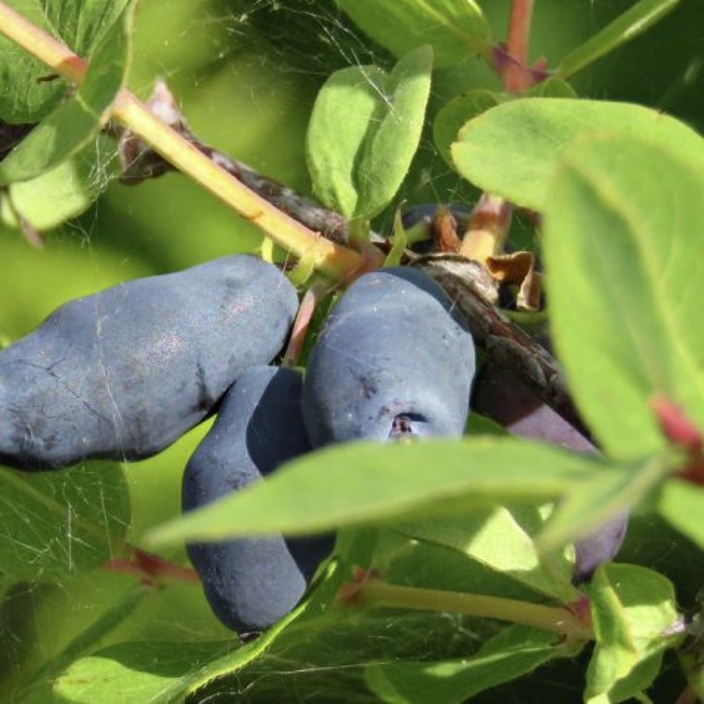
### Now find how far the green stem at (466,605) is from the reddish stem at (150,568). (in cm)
~2.4 cm

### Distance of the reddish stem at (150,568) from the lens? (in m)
0.155 m.

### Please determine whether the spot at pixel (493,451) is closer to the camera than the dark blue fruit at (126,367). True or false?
true

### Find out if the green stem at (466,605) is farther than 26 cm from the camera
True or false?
false

